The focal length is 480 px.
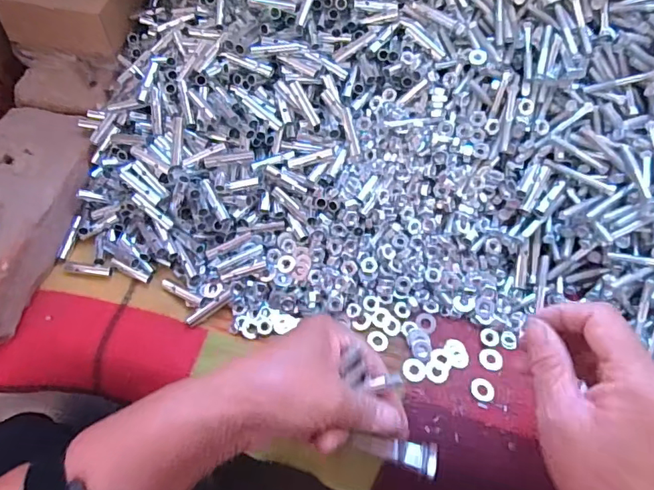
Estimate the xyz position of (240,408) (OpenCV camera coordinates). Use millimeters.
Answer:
(-50, 91, 281)

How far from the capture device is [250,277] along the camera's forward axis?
0.43 metres

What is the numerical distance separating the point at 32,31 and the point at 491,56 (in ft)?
1.54

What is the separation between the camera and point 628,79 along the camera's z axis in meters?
0.41

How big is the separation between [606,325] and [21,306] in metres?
0.44

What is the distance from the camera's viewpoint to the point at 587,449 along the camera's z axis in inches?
10.82

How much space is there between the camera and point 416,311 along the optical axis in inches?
16.56

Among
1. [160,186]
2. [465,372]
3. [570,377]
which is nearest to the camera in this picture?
[570,377]

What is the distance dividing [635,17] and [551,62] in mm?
80

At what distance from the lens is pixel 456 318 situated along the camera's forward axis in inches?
16.47

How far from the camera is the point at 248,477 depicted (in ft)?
2.43

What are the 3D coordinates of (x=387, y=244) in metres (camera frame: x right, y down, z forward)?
(0.052, -0.002, 0.426)

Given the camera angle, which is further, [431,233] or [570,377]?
[431,233]

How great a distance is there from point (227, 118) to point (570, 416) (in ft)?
1.09

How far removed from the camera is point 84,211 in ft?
1.49

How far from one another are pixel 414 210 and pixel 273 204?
125 mm

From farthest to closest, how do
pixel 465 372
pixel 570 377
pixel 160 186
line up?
1. pixel 160 186
2. pixel 465 372
3. pixel 570 377

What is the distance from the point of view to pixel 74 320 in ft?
1.35

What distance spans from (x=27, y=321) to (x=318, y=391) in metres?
0.28

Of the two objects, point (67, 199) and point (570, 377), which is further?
point (67, 199)

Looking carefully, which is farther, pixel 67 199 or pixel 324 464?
pixel 67 199

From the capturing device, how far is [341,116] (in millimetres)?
426

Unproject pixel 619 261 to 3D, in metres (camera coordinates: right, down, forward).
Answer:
(0.232, 0.011, 0.404)
